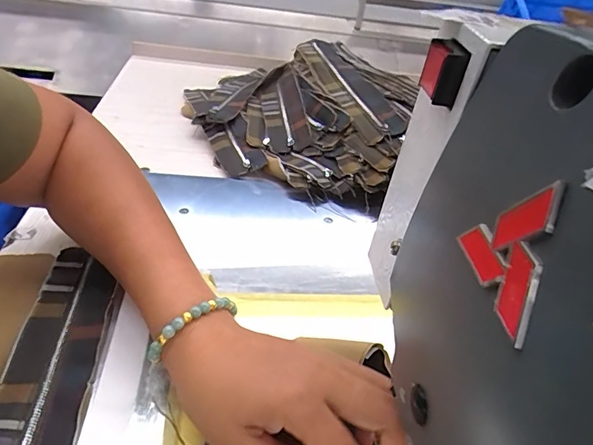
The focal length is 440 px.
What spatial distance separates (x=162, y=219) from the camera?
0.33m

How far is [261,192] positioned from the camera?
1.579 ft

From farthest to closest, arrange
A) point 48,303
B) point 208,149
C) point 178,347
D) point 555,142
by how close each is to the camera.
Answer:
point 208,149 > point 48,303 > point 178,347 > point 555,142

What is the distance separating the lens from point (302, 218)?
473mm

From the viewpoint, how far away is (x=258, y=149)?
52.5 cm

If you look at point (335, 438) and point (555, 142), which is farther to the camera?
point (335, 438)

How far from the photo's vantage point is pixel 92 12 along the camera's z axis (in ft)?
3.49

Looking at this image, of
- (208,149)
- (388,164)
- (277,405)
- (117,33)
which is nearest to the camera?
(277,405)

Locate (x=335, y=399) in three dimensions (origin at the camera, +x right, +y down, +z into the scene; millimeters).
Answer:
(21, 96, 236)

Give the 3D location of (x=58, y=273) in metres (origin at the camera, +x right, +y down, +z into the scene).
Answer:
(-0.193, 0.041, 0.355)

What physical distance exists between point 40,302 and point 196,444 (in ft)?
0.54

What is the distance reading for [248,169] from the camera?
1.651 ft

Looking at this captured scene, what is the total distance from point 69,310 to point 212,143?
0.917 ft

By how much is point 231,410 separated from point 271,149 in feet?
1.14

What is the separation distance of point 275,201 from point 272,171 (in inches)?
1.75

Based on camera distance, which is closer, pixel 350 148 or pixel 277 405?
pixel 277 405

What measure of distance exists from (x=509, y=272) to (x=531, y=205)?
0.02 metres

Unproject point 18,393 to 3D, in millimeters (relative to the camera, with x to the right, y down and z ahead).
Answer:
(-175, 107, 275)

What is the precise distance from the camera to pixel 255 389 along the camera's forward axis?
0.23 meters

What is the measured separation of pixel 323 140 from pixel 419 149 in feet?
1.13

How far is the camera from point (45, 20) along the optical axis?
3.345 feet

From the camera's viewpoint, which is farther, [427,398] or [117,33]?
[117,33]

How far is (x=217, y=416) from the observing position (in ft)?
0.79
